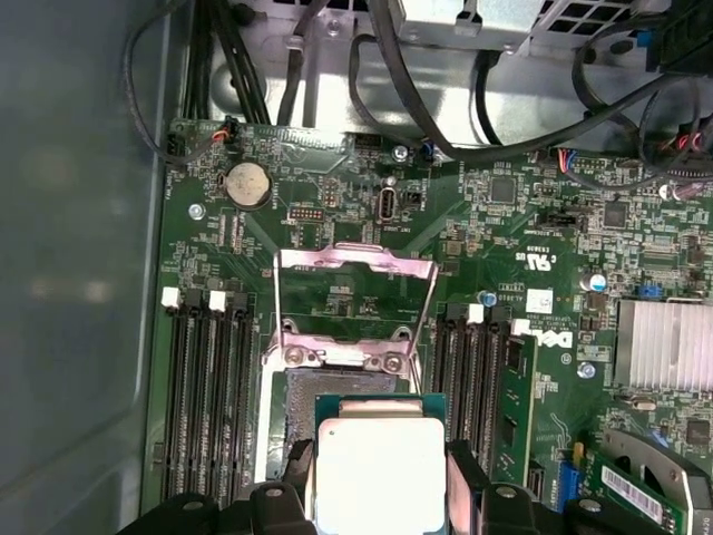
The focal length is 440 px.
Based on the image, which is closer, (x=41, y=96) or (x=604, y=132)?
(x=41, y=96)

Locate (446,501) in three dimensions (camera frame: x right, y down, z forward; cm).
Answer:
(3.0, 7.6, 14.7)

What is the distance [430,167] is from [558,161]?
59mm

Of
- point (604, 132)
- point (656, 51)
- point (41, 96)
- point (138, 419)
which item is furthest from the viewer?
point (604, 132)

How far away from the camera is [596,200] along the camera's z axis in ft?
0.726

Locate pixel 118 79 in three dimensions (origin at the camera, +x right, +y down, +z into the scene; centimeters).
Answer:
(-9.1, -7.4, 16.7)

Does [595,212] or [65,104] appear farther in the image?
[595,212]

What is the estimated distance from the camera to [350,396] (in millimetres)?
156

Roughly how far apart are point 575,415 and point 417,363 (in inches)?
3.36

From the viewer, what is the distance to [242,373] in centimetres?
21.0

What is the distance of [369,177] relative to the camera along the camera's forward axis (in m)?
0.216

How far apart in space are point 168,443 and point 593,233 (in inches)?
9.13

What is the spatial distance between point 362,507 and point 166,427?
0.110 meters

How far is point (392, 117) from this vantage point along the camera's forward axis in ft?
0.754

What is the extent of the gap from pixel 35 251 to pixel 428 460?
138 millimetres

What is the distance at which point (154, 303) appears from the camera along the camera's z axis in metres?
0.210

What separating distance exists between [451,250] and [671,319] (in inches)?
4.43

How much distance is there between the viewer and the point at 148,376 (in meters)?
0.209

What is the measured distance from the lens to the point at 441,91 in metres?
0.231

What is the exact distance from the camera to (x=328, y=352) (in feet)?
0.685

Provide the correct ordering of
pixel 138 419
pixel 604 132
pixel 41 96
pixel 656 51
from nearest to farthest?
pixel 41 96
pixel 656 51
pixel 138 419
pixel 604 132

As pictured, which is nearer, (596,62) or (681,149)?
(681,149)

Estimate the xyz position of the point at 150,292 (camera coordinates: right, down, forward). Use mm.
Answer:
(-96, 9, 207)
